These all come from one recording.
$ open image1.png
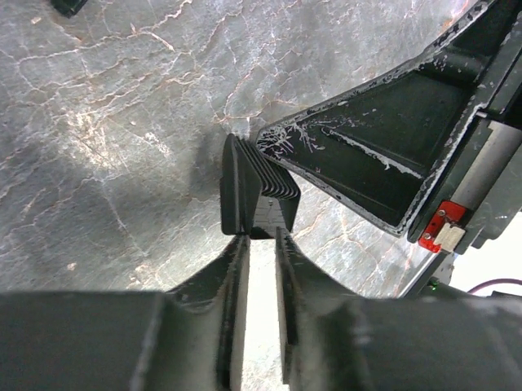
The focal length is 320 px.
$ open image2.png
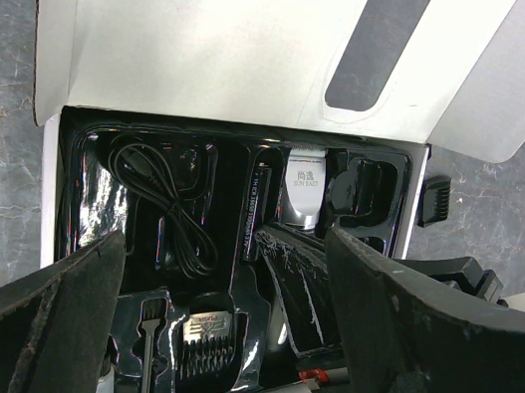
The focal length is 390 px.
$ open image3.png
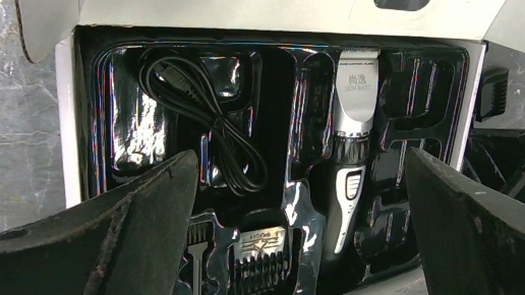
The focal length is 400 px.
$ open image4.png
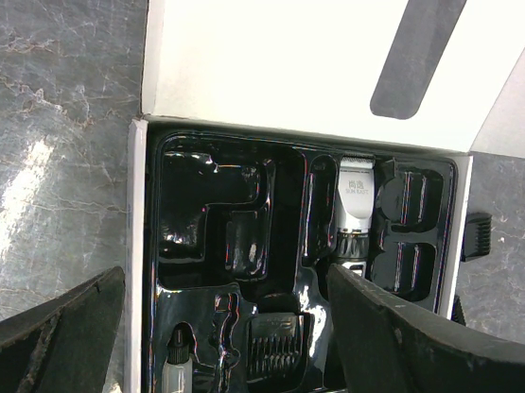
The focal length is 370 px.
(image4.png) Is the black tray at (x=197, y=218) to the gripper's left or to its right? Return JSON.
{"answer": "left"}
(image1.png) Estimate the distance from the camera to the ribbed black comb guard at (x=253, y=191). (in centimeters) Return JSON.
{"answer_cm": 13.7}
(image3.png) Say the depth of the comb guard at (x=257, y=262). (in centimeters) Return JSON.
{"answer_cm": 25.6}
